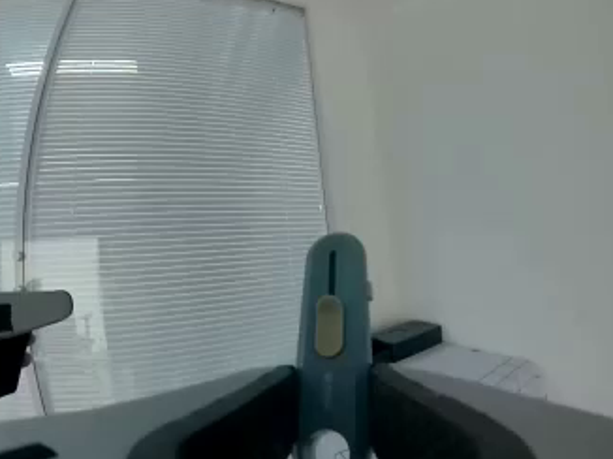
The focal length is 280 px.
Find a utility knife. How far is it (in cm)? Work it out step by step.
Location: (333, 320)
Endpoints: (297, 358), (371, 359)
Span in pixels = √((371 - 297)² + (359 - 358)²) = 74 px
Actual span ≈ 2.8 cm
Distance = focal length × actual span / span in pixels = 280 × 2.8 / 74 = 10.6 cm
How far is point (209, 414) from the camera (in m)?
0.066
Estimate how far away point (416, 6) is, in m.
0.948
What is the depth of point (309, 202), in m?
1.097
